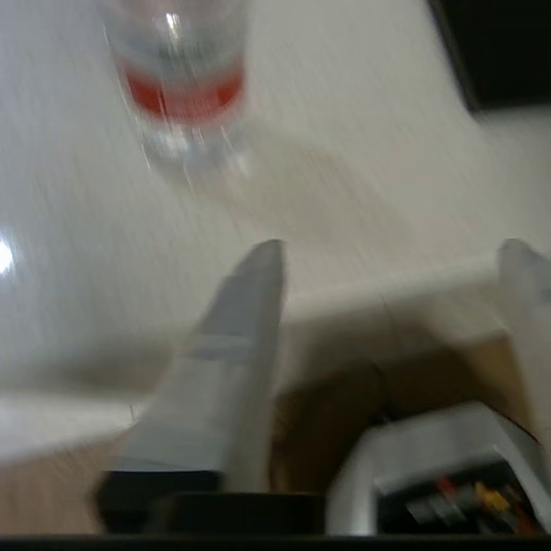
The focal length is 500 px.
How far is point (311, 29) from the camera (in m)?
0.376
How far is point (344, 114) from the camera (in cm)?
36.2
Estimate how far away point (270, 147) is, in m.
0.341
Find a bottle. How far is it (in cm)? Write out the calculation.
Location: (184, 83)
Opposite edges: (125, 91), (243, 91)
Size in pixels = 243 − 125 = 118 px
Actual size ≈ 6.0 cm
Depth = focal length × actual size ÷ size in pixels = 500 × 6.0 ÷ 118 = 25.4 cm
